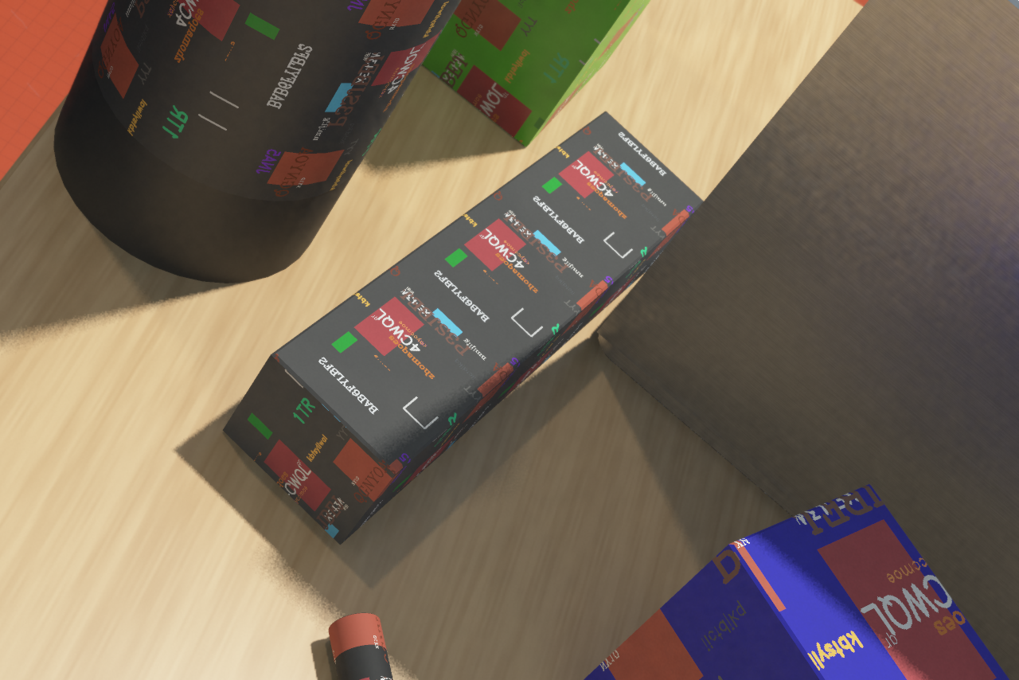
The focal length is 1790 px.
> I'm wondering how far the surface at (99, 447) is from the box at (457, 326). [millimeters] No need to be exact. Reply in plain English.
Roughly 109 millimetres.
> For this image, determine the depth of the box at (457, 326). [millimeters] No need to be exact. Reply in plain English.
Roughly 527 millimetres.
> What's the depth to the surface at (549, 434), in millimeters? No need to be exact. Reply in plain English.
The surface at (549, 434) sits about 575 millimetres away.
